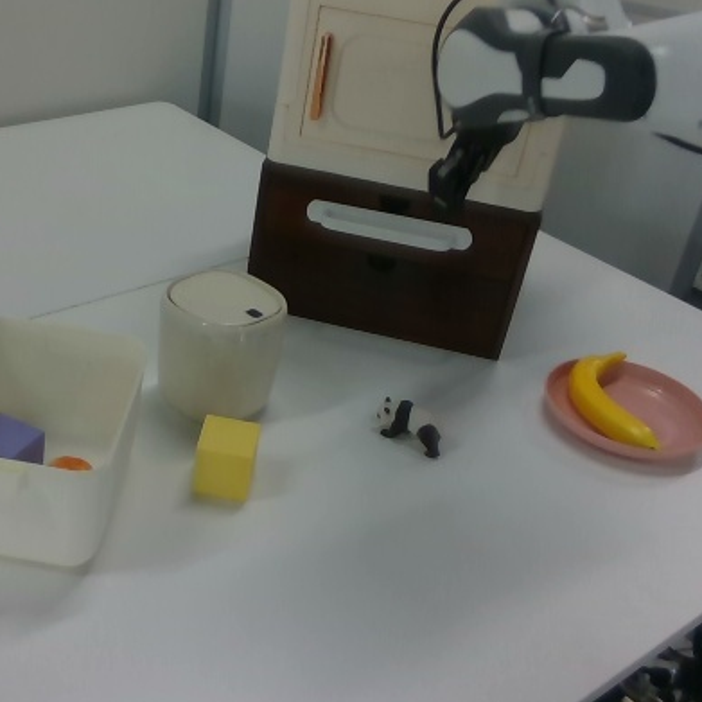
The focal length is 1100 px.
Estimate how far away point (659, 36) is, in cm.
78.6
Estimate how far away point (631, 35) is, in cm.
80.3
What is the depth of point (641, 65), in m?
0.788
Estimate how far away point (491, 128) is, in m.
1.129
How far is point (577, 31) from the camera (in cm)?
94.9
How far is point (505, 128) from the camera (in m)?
1.128
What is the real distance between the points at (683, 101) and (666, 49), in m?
0.039
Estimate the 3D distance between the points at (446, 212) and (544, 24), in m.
0.333
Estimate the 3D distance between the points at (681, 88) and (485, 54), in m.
0.193
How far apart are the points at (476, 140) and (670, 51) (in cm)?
37.1
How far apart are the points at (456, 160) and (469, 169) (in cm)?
3.3
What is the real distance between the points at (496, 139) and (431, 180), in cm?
8.5
